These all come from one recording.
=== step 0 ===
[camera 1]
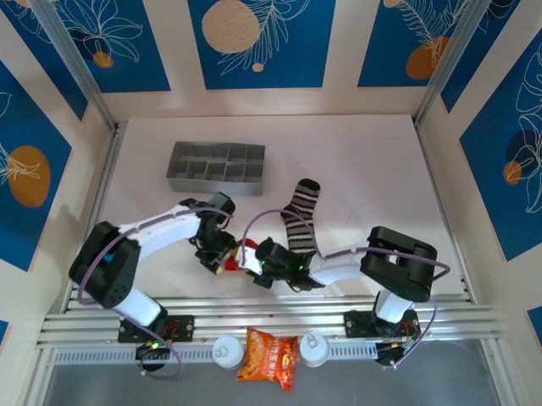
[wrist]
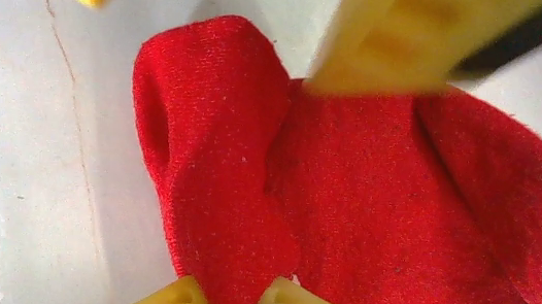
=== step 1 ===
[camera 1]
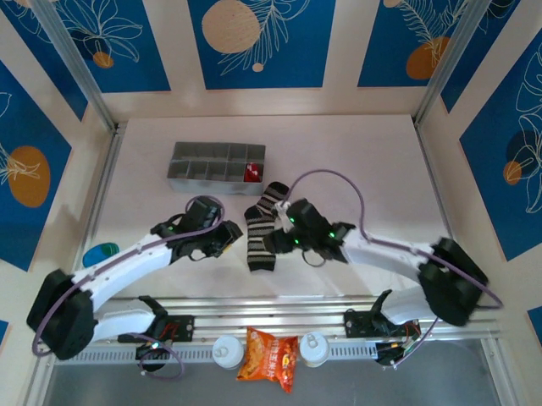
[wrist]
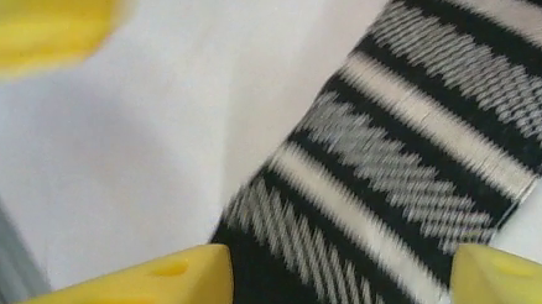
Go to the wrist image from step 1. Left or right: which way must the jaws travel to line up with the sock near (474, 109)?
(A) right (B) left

A

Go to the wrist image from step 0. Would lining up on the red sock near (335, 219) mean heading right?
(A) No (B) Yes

B

